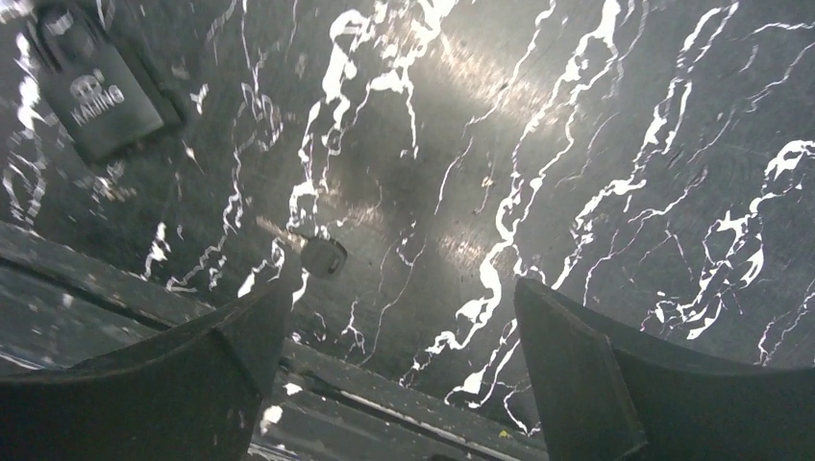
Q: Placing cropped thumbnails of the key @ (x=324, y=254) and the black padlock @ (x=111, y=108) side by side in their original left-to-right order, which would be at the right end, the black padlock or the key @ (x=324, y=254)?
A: the key
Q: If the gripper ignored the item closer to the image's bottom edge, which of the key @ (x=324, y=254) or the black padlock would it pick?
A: the black padlock
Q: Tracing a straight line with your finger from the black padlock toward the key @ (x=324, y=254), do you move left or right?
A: right
